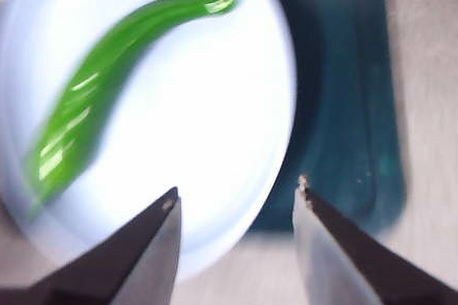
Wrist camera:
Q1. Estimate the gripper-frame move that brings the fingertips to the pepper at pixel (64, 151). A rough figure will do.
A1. 4 in left / 2 in down / 5 in forward.

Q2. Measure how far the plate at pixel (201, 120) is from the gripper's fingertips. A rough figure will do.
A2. 6 in.

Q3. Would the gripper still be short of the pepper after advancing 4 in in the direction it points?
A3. Yes.

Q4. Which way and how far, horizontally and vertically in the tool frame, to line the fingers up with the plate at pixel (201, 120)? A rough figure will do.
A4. 1 in left / 1 in down.

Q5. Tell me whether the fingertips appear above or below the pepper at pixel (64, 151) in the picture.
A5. Below.

